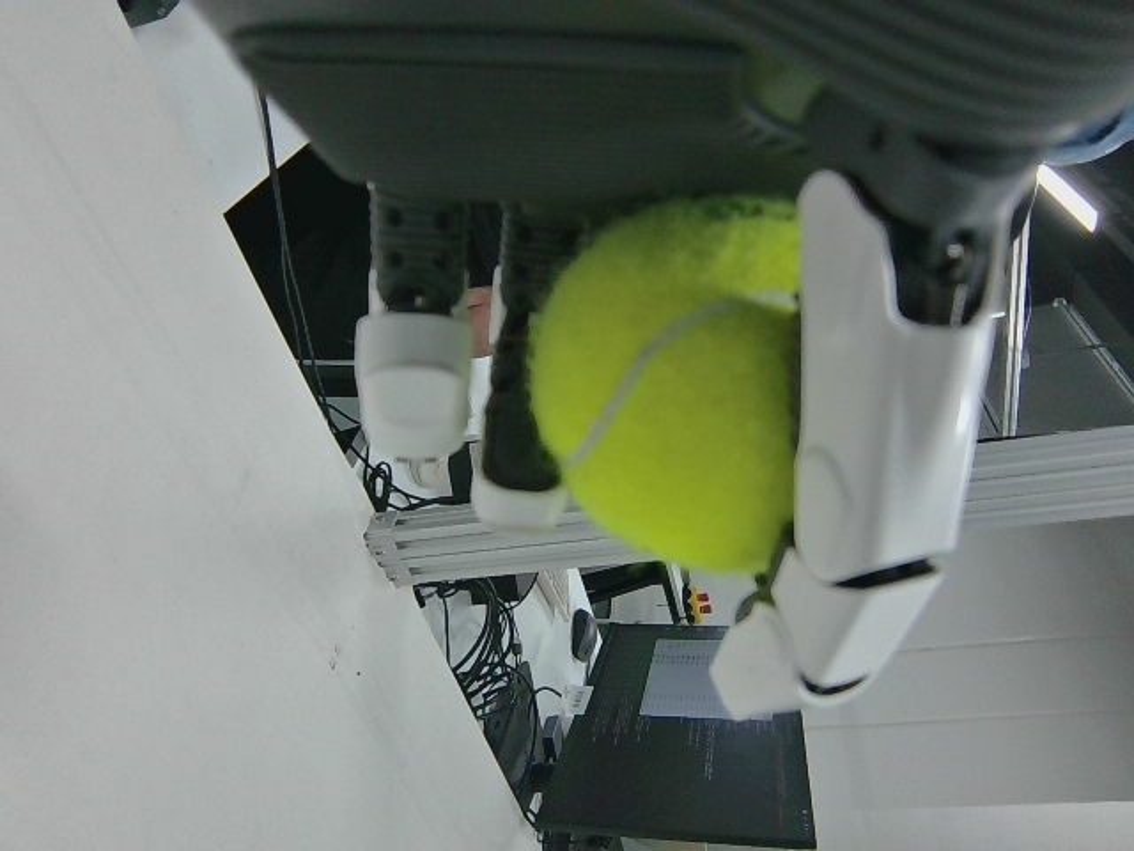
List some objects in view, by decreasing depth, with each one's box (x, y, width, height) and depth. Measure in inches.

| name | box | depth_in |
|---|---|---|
| black computer monitor | [537, 624, 280, 223] | 43.1 |
| aluminum profile beam | [365, 427, 769, 158] | 22.3 |

